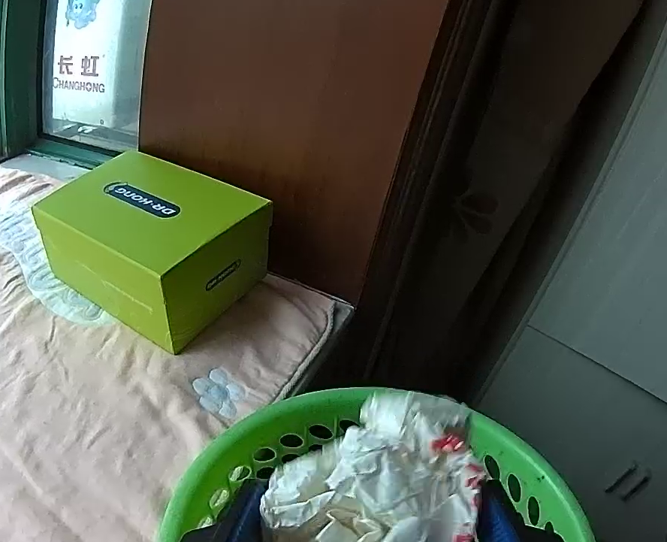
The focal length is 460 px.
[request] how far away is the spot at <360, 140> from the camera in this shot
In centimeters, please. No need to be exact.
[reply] 39 centimeters, roughly.
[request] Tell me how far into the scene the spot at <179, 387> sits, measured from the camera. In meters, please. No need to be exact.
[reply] The camera is 0.34 meters from the spot at <179, 387>.
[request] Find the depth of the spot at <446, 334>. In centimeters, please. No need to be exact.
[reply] I'd say 84 centimeters.
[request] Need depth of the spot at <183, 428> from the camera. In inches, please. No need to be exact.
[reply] Around 12 inches.
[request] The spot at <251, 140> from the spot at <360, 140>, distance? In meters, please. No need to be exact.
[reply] roughly 0.11 meters
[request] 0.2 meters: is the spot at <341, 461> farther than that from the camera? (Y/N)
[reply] N.
